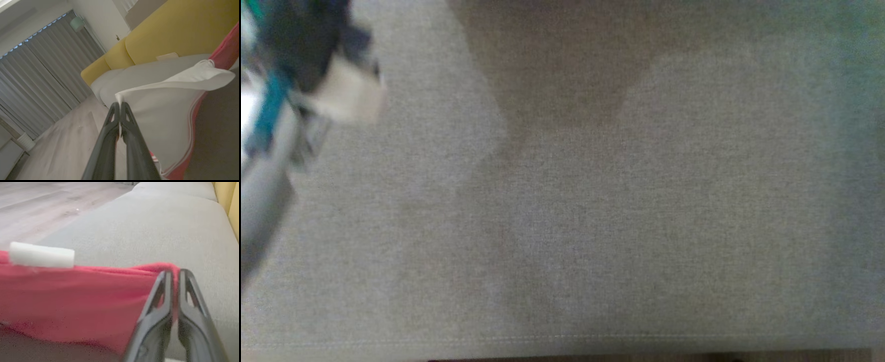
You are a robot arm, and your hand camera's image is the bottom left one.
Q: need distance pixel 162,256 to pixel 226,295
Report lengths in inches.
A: 6.7
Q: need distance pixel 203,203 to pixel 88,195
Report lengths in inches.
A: 69.5
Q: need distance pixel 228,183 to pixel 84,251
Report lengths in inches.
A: 45.4
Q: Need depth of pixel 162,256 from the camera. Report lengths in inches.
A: 21.5
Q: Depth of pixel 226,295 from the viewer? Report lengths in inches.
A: 17.6
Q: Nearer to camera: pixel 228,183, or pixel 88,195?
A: pixel 228,183
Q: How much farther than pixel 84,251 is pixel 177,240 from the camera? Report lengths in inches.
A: 3.8
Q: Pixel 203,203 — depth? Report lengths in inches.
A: 44.1
